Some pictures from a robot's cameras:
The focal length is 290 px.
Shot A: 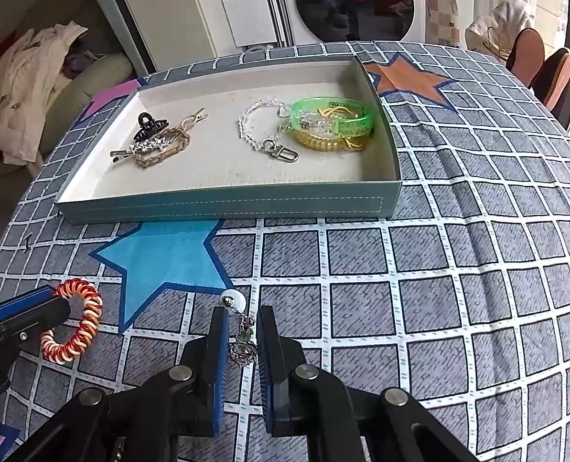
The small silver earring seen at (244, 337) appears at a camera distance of 12.3cm.
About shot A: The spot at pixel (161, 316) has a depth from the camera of 17.3cm.
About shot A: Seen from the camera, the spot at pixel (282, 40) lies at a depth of 96.3cm.
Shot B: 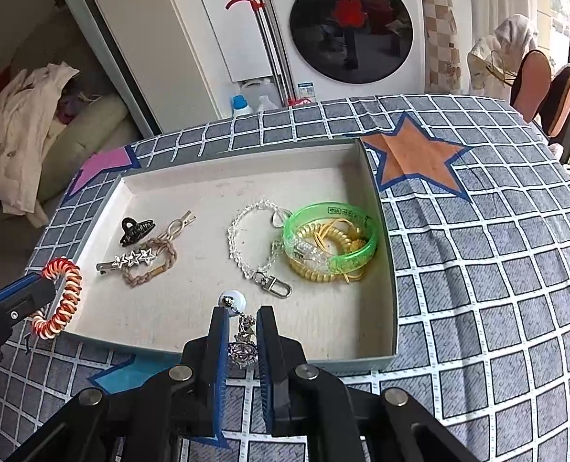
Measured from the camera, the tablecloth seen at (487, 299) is 18.6cm away.
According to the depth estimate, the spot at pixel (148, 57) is 80.3cm from the camera.
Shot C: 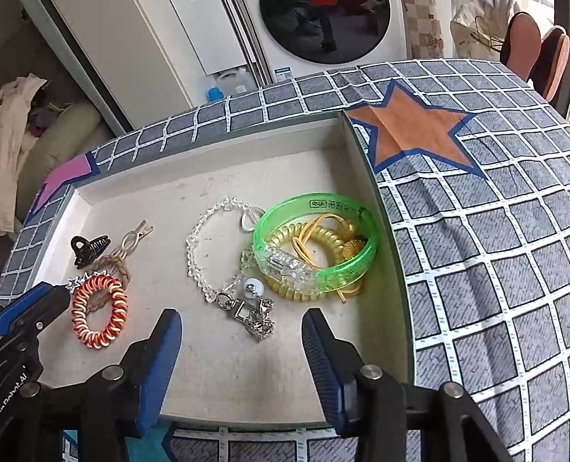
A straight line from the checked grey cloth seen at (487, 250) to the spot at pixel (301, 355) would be 13.7cm long.
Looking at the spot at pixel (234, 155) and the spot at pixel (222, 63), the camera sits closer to the spot at pixel (234, 155).
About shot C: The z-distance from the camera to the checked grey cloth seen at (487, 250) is 16.0cm.
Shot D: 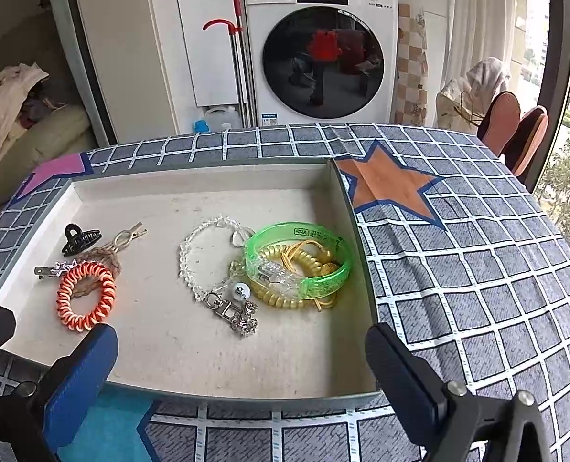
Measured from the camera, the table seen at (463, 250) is 23.2cm away.
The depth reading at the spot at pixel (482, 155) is 36.3cm.
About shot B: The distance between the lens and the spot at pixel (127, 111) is 99.3cm.
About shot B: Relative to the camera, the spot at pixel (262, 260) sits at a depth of 24.4cm.
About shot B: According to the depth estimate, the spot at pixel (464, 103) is 35.5cm from the camera.
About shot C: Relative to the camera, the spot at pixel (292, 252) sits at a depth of 17.6cm.
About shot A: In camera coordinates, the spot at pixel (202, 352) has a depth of 8.6cm.
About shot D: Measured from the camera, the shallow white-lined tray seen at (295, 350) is 17.2cm away.
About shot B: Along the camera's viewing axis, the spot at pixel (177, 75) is 87.1cm out.
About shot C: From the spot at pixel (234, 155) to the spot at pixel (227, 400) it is 19.2cm.
